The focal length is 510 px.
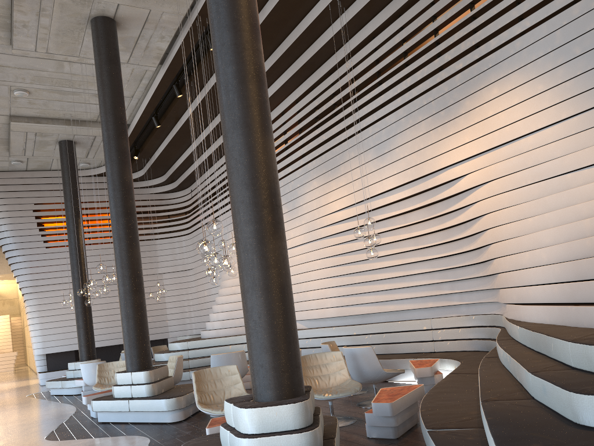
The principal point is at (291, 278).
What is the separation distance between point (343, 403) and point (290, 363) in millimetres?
3456

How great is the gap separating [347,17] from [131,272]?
16.0 ft

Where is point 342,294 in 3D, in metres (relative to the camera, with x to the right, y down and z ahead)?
(0.91, 0.29, 9.02)

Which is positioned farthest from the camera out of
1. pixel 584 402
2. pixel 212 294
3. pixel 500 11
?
pixel 212 294

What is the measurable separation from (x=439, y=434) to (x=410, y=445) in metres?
1.18

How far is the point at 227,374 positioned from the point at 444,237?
11.7ft

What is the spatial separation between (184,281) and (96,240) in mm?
2850

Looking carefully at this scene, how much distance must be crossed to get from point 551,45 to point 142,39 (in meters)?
6.21

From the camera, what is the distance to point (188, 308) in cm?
1554

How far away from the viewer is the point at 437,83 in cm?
660

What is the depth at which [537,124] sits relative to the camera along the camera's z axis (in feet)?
17.8

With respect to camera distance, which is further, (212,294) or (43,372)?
(43,372)

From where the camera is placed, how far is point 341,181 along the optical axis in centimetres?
853

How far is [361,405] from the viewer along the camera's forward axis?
6491mm

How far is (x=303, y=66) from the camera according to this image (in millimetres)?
8761

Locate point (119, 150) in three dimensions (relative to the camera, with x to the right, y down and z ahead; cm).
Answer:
(-253, -189, 755)

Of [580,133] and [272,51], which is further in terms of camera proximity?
[272,51]

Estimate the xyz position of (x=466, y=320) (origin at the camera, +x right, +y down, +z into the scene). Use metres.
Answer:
(2.60, 0.62, 7.59)

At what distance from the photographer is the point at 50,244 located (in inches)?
583

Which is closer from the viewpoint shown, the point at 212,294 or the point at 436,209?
the point at 436,209

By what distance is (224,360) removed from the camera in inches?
318

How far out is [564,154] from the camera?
5189 millimetres

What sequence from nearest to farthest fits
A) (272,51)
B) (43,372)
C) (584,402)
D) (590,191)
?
(584,402), (590,191), (272,51), (43,372)
